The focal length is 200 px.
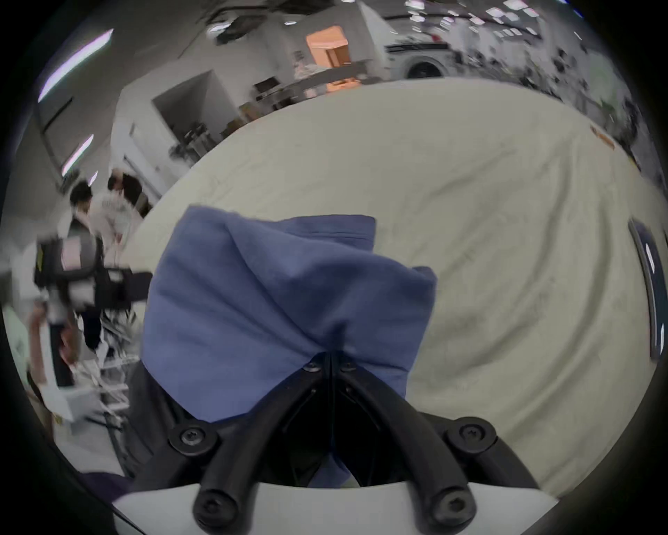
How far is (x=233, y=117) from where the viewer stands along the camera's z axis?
399.0 cm

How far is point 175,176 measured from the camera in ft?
10.61

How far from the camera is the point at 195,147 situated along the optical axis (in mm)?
3044

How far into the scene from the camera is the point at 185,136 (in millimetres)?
2454

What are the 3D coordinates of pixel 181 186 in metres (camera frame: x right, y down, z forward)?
(-0.678, -0.362, 0.655)

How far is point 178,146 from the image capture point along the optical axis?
8.955ft

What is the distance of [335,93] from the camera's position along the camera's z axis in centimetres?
68.7

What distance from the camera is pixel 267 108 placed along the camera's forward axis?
448.3 centimetres

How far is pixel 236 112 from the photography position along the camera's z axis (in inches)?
151.49

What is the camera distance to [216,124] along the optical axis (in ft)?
13.89
